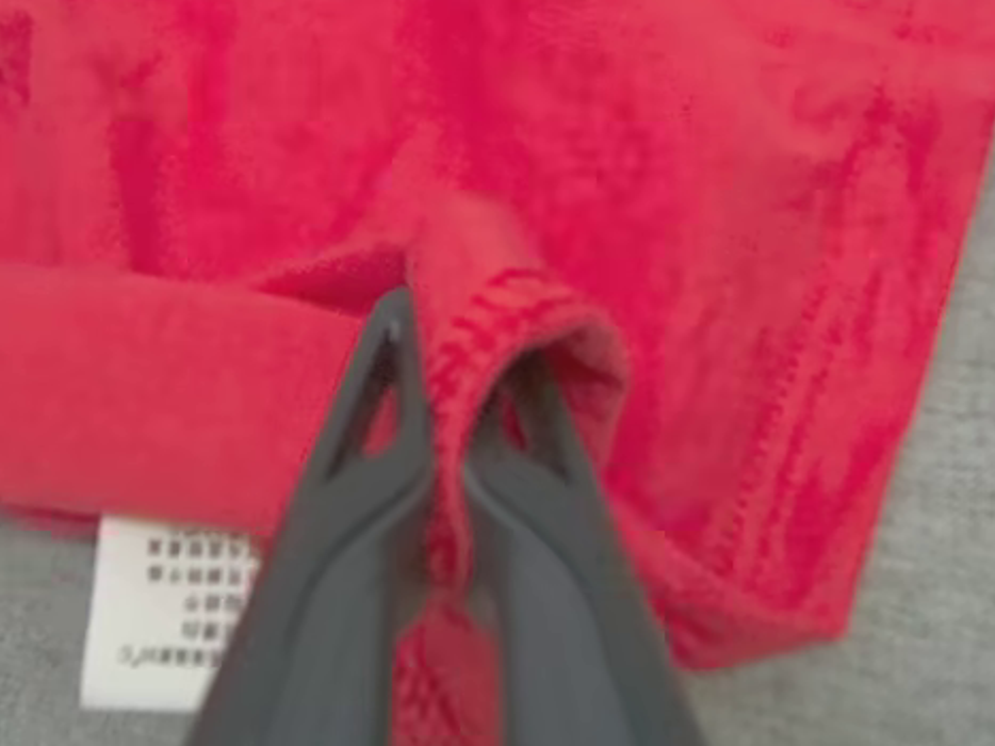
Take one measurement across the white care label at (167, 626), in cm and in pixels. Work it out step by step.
Physical size ~ 2.5 cm
Edges: (157, 712), (180, 528)
Apparent size = sqrt((180 - 157)**2 + (712 - 528)**2) = 185 px
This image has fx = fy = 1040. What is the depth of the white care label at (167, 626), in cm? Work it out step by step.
Distance from the camera = focal length * physical size / apparent size = 1040 * 2.5 / 185 = 14.1 cm
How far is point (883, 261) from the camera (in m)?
0.147
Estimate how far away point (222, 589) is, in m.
0.146
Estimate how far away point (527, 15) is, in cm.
17.6
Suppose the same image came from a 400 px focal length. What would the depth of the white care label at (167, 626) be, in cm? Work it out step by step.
Distance from the camera = focal length * physical size / apparent size = 400 * 2.5 / 185 = 5.4 cm
